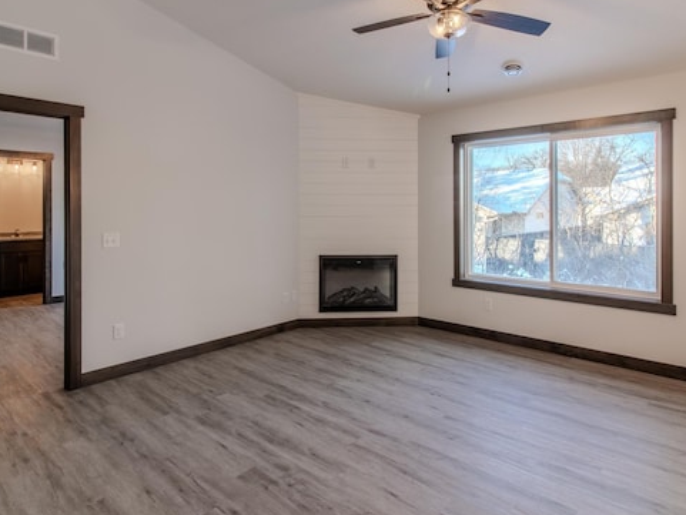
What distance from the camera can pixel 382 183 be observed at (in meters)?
5.60

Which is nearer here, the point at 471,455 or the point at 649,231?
the point at 471,455

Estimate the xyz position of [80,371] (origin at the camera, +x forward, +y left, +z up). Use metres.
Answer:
(3.76, 2.11, -0.92)

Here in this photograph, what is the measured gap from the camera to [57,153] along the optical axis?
721 cm

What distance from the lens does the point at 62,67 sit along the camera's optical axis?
357 centimetres

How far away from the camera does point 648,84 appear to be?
3.82 metres

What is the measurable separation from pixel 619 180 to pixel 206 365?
4262mm

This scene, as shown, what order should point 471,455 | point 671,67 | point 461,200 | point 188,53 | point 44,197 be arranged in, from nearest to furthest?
point 471,455
point 671,67
point 188,53
point 461,200
point 44,197

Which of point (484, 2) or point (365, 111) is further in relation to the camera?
point (365, 111)

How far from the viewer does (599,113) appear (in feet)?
13.5

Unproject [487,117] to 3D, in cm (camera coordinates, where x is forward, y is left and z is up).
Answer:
(495, -162, 157)

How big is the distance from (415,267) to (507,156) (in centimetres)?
172

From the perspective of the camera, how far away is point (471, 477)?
2.44 metres

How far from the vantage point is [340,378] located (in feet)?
12.8

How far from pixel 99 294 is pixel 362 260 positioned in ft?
9.45

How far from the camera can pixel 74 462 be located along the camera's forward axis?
105 inches

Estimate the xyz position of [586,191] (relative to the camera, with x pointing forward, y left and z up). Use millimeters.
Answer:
(4360, -2426, 652)

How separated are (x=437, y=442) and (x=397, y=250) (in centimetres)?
312

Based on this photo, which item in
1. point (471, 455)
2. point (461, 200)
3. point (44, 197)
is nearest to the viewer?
point (471, 455)

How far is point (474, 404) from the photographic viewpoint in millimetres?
3357

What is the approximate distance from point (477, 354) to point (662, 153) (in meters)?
2.48

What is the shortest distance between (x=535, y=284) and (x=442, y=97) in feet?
7.41

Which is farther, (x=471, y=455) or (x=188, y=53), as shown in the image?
(x=188, y=53)
